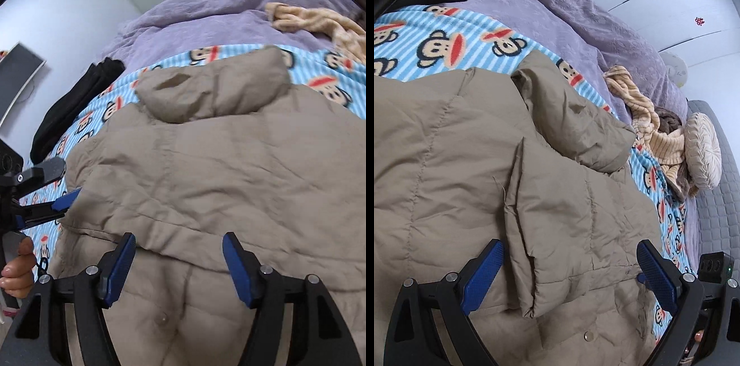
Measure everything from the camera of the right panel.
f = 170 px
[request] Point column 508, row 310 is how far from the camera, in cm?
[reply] 11.6cm
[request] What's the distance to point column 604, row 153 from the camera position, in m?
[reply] 0.250m
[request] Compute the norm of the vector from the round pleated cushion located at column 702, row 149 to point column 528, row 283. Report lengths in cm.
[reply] 74.7cm
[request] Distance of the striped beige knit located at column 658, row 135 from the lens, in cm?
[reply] 53.7cm
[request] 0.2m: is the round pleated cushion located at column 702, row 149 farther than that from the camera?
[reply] yes
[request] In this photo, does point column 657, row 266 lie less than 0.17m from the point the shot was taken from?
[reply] yes
